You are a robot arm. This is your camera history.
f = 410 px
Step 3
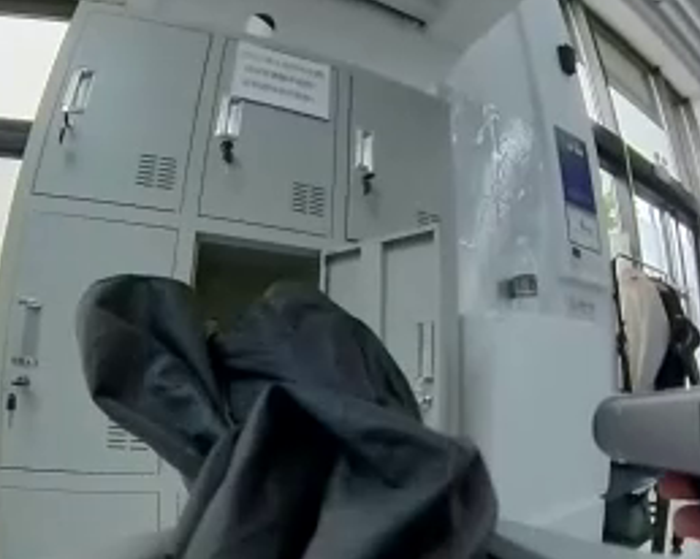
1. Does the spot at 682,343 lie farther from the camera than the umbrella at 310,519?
yep
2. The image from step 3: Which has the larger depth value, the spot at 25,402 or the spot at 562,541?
the spot at 25,402
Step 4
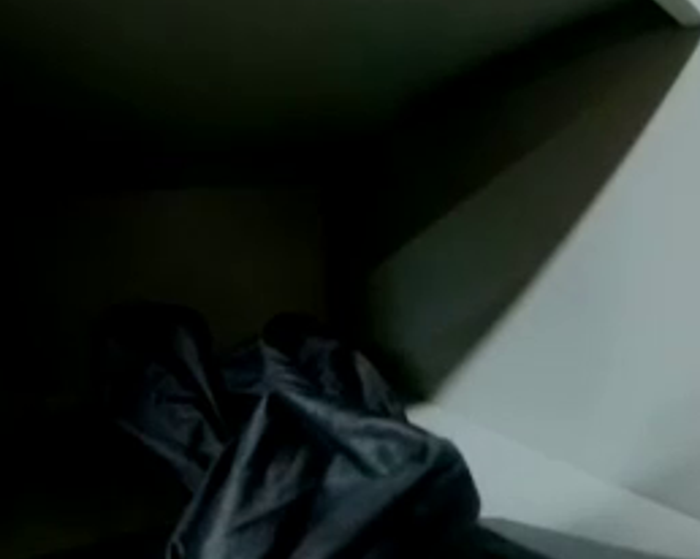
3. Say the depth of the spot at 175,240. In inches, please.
approximately 13.3 inches
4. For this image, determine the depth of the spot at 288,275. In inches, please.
approximately 15.2 inches
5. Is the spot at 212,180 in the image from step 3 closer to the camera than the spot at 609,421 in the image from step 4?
nope
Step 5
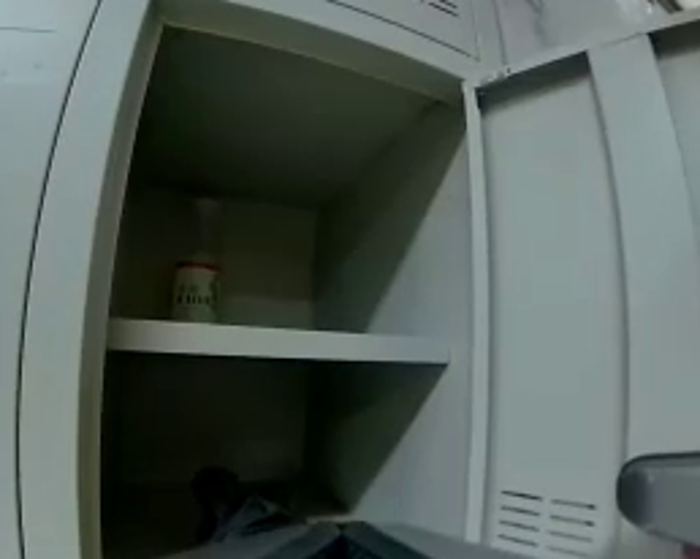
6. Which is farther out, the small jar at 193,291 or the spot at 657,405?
the small jar at 193,291
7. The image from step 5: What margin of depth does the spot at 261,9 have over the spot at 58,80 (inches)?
approximately 2.4 inches
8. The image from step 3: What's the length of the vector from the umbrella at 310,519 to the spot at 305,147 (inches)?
approximately 31.4 inches
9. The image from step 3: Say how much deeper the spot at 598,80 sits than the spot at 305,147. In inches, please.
approximately 85.8 inches
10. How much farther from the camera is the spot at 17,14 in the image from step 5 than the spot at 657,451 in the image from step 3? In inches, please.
2.2 inches
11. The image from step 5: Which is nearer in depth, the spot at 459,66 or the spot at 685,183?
the spot at 685,183
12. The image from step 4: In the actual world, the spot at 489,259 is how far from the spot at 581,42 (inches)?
approximately 4.8 inches
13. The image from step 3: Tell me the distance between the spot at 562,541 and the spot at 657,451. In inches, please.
approximately 2.8 inches
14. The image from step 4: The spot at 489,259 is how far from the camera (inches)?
approximately 9.1 inches
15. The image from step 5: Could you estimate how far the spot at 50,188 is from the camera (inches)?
approximately 6.9 inches
